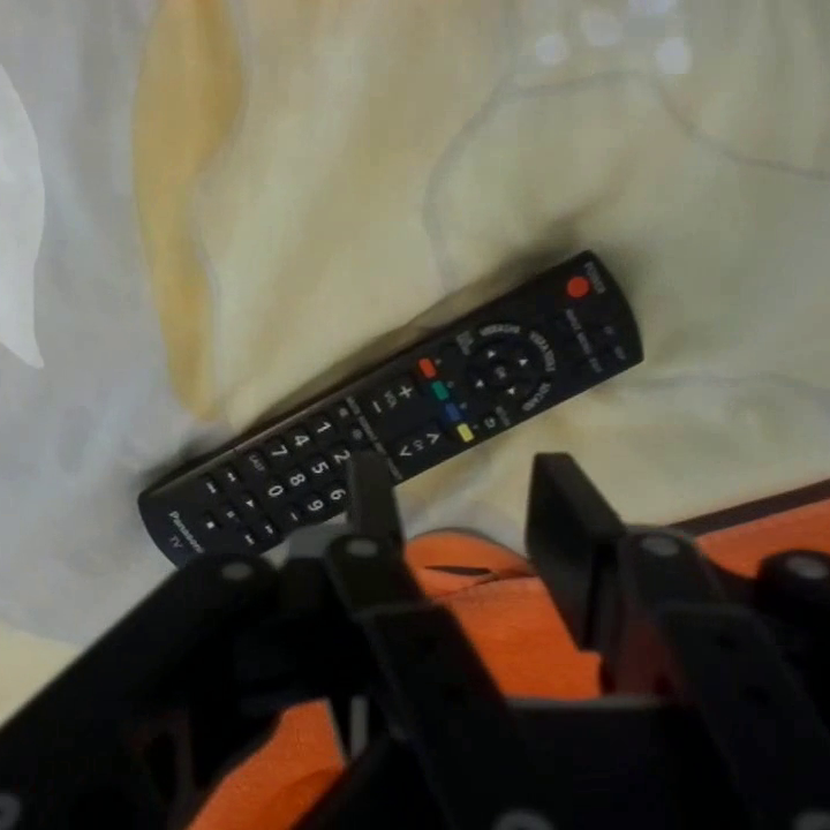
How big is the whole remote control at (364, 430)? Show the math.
Real size ≈ 21.2 cm
Edge pixels: (151, 537), (627, 300)
Size in the image = √((627 − 151)² + (537 − 300)²) = 532 px
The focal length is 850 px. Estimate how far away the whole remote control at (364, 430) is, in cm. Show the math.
Distance = focal length × real size / size in the image = 850 × 21.2 / 532 = 33.9 cm
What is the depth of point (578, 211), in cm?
31.4
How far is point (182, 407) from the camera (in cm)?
34.7
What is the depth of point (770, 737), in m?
0.080
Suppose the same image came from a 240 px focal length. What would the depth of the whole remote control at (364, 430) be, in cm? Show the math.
Distance = focal length × real size / size in the image = 240 × 21.2 / 532 = 9.6 cm
